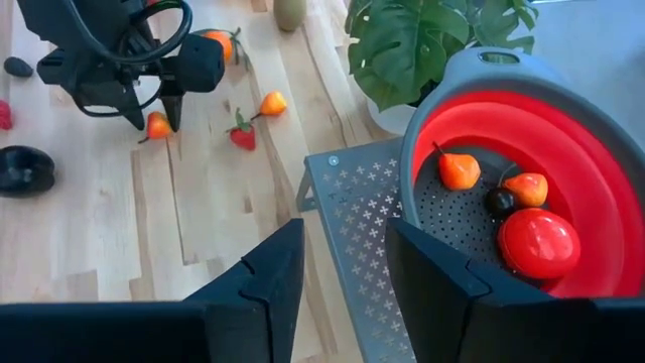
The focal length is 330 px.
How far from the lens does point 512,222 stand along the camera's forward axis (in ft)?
0.848

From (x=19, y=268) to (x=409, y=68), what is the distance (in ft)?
1.450

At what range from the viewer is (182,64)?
33.2cm

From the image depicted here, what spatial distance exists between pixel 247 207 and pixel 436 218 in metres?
0.225

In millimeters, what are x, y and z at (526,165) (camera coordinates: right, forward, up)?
(185, 293, 13)

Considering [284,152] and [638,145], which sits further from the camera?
[284,152]

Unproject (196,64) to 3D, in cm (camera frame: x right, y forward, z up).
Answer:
(-12.6, 33.1, 11.8)

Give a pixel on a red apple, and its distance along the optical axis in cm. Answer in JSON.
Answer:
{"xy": [539, 242], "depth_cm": 24.3}

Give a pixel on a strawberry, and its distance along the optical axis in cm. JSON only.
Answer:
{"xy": [242, 136], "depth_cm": 41.2}

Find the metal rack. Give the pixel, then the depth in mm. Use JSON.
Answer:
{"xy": [353, 212], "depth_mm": 276}

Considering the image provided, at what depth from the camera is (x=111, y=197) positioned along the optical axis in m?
0.382

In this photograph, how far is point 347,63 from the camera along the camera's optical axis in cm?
50.8

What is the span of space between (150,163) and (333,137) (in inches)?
9.29

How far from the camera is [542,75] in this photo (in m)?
0.252

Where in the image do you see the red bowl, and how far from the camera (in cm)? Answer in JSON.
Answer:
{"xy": [585, 131], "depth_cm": 25.9}

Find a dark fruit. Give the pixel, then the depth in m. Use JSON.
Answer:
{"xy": [499, 201], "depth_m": 0.277}

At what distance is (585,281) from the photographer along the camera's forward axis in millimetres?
238

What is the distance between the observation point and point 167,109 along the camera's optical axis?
0.379m

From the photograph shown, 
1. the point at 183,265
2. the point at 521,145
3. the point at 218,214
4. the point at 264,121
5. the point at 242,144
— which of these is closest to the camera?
the point at 521,145

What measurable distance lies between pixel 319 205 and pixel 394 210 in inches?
2.53

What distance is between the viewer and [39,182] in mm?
351

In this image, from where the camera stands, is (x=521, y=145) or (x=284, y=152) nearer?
(x=521, y=145)
